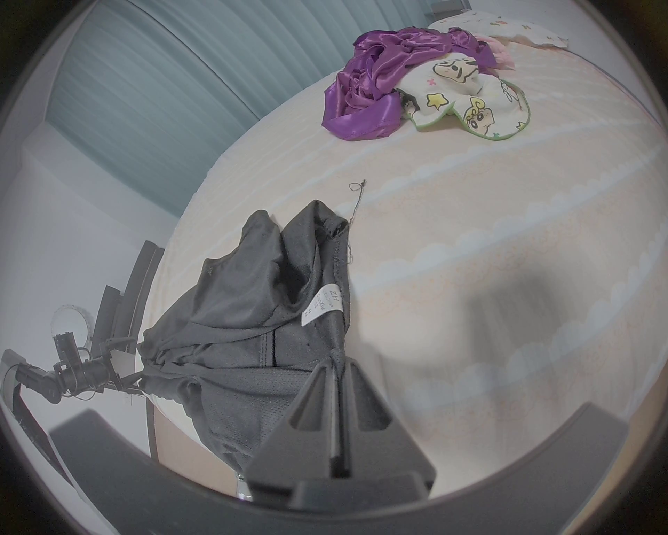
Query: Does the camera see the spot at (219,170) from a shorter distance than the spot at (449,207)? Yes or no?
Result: No.
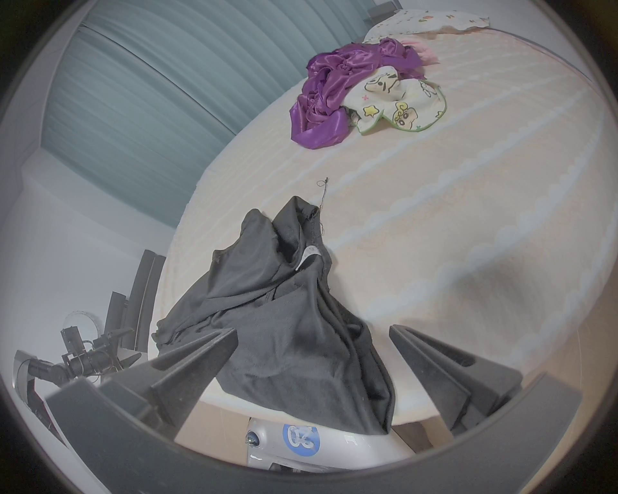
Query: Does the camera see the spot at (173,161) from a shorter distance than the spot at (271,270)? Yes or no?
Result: No.
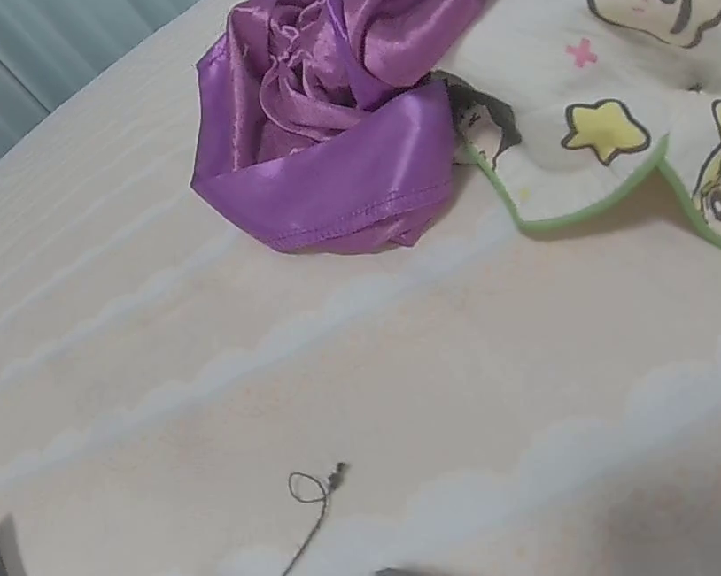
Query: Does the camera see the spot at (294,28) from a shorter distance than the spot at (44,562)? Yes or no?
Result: No.
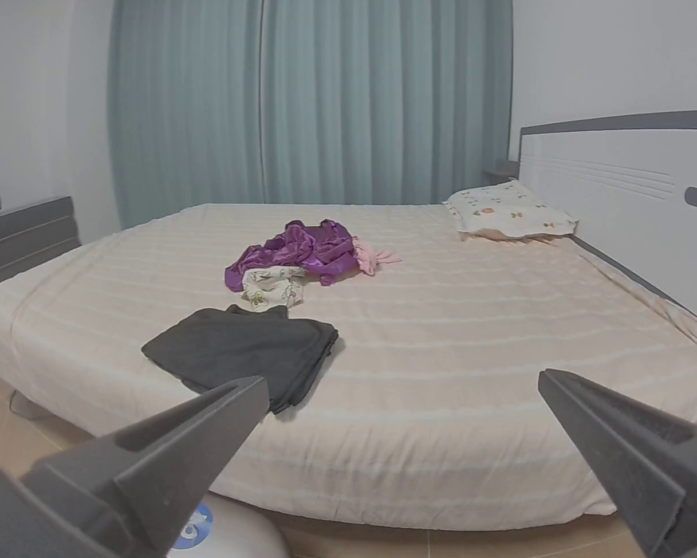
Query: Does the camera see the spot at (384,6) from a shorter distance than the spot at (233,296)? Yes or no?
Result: No.
